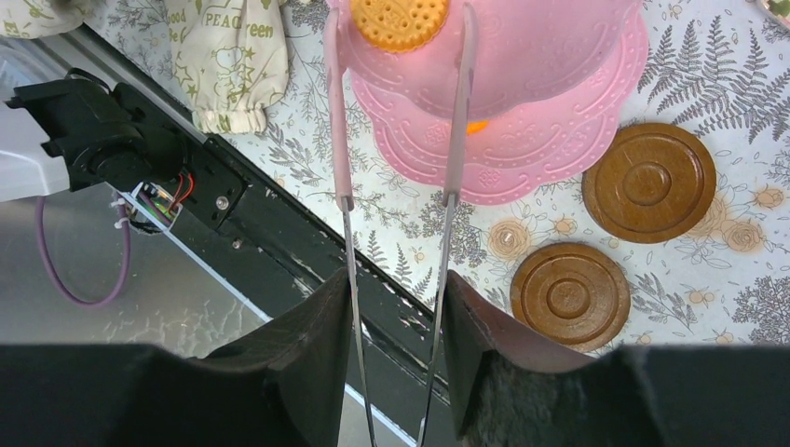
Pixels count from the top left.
gripper tip distance to the yellow biscuit near (399, 23): 12.5 cm
